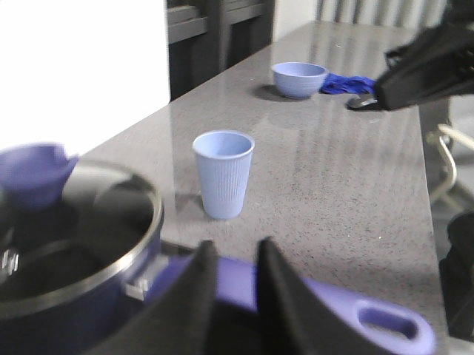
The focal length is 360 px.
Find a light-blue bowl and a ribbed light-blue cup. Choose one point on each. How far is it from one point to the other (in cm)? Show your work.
Light-blue bowl: pixel (298, 78), depth: about 93.3 cm
Ribbed light-blue cup: pixel (221, 173), depth: about 47.9 cm
Difference across the image: about 28.9 cm
Depth difference = 93.3 - 47.9 = 45.4 cm
Total distance = sqrt(difference across the image^2 + depth difference^2) = sqrt(28.9^2 + 45.4^2) = 53.8 cm
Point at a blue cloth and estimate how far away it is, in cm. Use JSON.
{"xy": [348, 83], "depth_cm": 107.6}
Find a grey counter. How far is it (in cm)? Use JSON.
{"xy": [333, 170], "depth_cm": 65.5}
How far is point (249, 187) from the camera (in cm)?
59.1
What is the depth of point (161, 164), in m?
0.63
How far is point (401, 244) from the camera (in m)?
0.49
